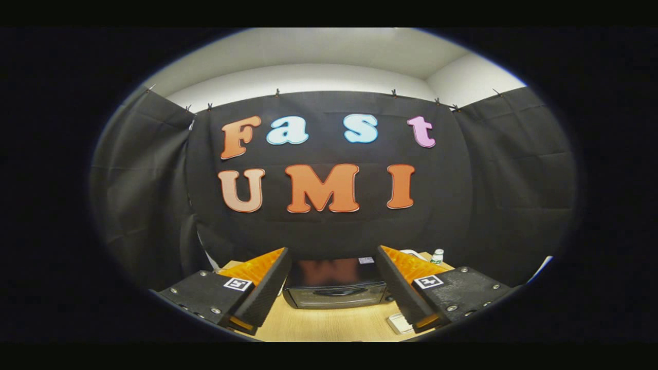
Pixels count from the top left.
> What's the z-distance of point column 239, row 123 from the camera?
Approximately 29.8 in
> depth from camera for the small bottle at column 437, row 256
Approximately 21.6 in
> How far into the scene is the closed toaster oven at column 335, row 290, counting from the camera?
Approximately 16.2 in
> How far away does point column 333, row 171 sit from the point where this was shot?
Approximately 30.7 in
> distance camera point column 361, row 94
Approximately 30.7 in
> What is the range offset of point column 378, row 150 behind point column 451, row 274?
Approximately 28.3 in
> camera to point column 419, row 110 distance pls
Approximately 31.6 in
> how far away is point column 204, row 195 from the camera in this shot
Approximately 30.3 in
